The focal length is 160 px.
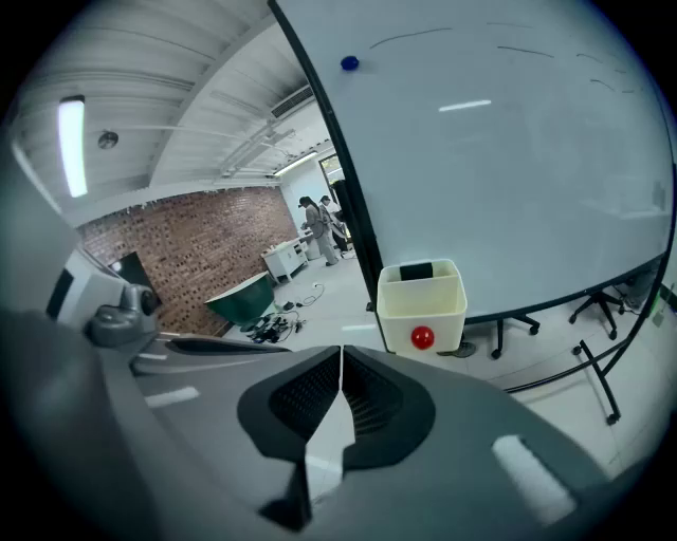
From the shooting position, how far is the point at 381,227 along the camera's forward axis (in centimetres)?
25.4

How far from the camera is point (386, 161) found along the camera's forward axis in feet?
0.688

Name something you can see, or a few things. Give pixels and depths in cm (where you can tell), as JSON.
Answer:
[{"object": "eraser", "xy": [415, 271], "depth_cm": 24.6}, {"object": "box", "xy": [421, 308]}]

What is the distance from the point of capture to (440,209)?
212mm

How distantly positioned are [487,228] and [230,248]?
305.0 centimetres

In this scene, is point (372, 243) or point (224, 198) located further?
point (224, 198)

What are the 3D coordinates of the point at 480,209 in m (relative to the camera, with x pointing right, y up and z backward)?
(0.210, 0.088, -0.186)

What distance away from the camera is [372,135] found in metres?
0.198

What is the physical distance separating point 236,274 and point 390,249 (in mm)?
2862

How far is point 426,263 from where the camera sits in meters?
0.240

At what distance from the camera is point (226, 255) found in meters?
2.329

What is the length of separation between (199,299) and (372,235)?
8.614 ft

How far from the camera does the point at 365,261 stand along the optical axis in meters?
0.273

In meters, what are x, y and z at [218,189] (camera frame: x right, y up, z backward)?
(-2.139, 1.386, -2.241)

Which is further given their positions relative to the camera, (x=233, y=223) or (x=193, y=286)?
(x=233, y=223)

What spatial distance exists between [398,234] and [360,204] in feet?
0.256

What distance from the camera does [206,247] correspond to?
79.69 inches
